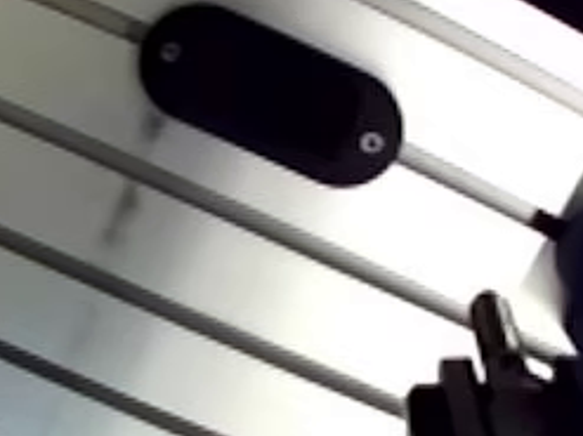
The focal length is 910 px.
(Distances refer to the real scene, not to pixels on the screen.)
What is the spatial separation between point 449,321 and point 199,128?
0.13 m

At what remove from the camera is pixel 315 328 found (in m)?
0.37

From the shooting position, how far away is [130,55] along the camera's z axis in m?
0.34

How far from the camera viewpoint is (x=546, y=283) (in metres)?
0.36

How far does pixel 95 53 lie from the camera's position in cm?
34.0

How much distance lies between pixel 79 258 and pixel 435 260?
5.70 inches

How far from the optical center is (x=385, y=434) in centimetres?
38.6

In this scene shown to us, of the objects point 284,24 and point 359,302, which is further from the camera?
point 359,302

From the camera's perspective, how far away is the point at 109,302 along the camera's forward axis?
371 millimetres

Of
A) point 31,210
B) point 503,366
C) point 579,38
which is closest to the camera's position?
point 503,366

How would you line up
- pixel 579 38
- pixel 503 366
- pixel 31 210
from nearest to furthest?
1. pixel 503 366
2. pixel 579 38
3. pixel 31 210

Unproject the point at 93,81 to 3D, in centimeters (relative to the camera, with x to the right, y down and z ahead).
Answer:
(-7.7, -5.4, 34.4)

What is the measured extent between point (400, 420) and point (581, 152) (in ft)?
0.46

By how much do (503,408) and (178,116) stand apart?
205mm

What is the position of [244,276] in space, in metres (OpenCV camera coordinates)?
(-0.019, 0.024, 0.366)

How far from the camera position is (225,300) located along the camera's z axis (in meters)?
0.37

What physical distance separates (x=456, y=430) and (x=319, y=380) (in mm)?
240

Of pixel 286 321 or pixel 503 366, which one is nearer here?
pixel 503 366

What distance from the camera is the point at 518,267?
361 millimetres

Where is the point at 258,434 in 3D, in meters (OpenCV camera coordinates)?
(-0.015, 0.094, 0.388)

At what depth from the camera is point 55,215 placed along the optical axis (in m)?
0.36

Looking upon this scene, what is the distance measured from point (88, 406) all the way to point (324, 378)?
0.344ft
